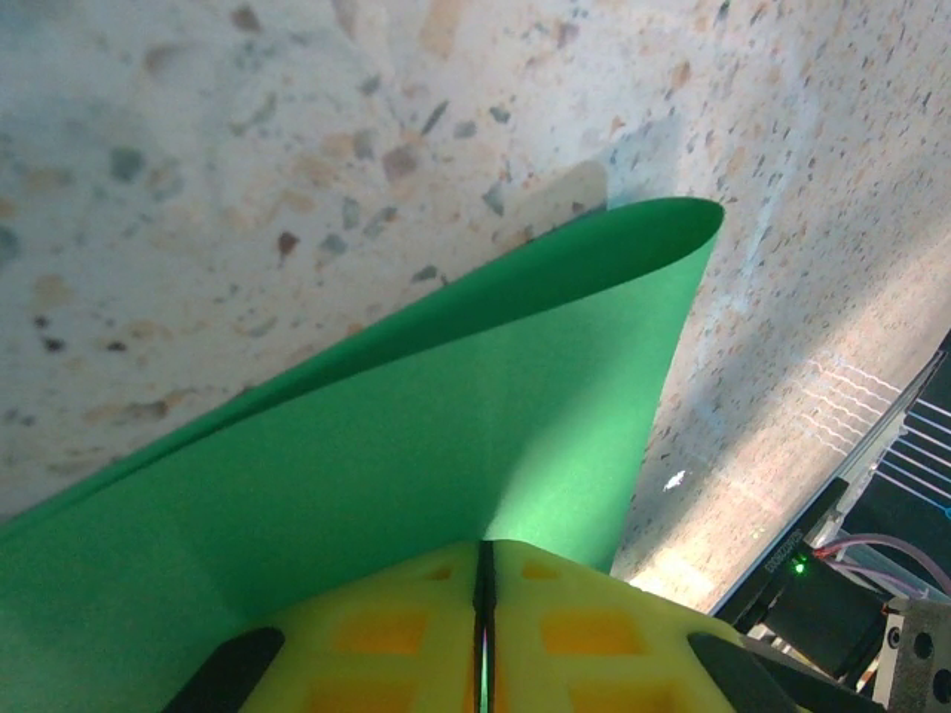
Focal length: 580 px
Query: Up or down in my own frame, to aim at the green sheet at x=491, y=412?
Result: up
